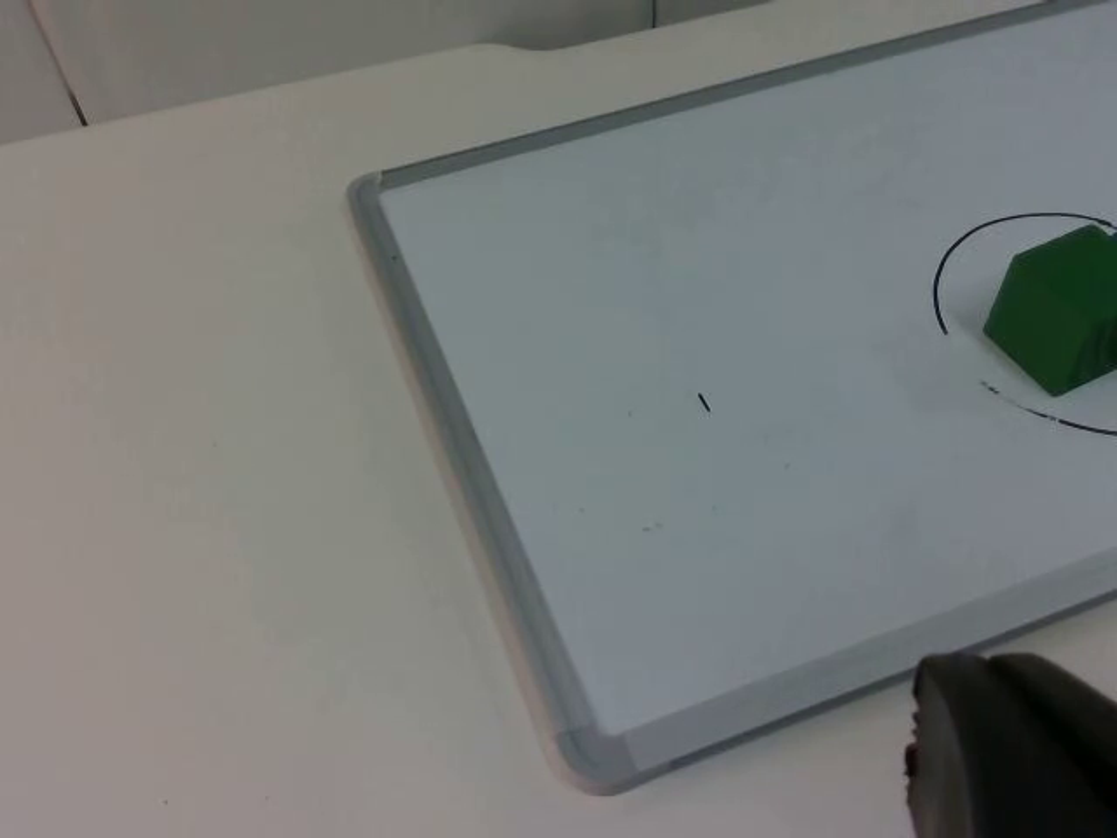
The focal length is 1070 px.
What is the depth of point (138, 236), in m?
0.607
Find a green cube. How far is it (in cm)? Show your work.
Pixel: (1055, 313)
Edge pixels: (1049, 241), (1049, 393)
Apparent span = 393 - 241 = 152 px
Actual span: about 6.9 cm
Depth = focal length * actual span / apparent span = 1070 * 6.9 / 152 = 48.6 cm
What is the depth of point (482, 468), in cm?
48.7
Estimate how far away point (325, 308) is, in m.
0.563
